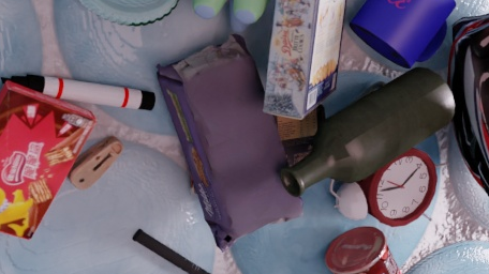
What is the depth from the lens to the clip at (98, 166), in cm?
93.4
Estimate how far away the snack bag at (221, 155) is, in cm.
96.5
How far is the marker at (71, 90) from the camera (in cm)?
91.6
